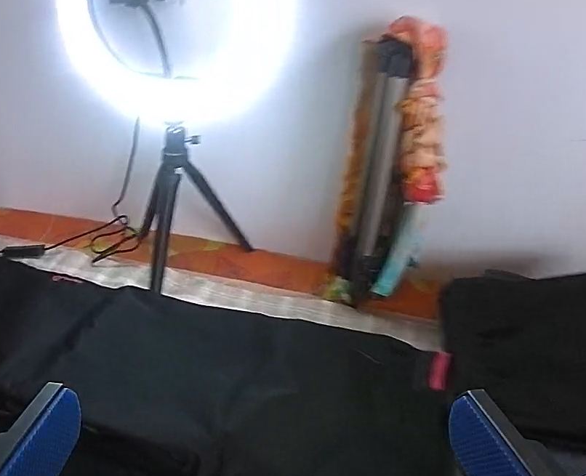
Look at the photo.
more distant: pixel (113, 239) or the black pants at pixel (228, 407) - Pixel (113, 239)
more distant: pixel (336, 423) or pixel (515, 410) - Pixel (336, 423)
Euclidean distance pixel (113, 239) to the black pants at pixel (228, 407) - 34.1 centimetres
camera-to-pixel (161, 88) distance - 42.3 centimetres
farther from lens, pixel (568, 49) or pixel (31, 294) - Pixel (31, 294)
pixel (410, 237) distance from lens - 45.2 centimetres
